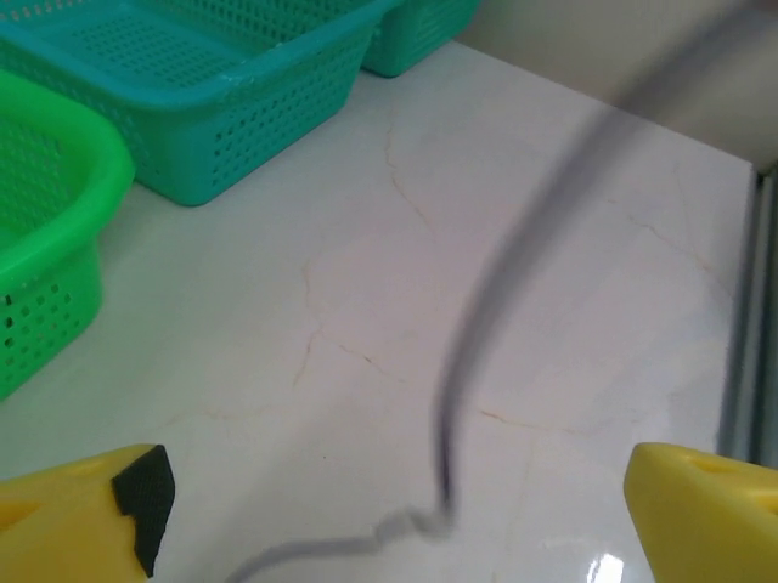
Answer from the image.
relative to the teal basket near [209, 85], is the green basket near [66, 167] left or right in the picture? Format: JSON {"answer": "left"}
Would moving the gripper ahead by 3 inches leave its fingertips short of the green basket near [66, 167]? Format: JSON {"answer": true}
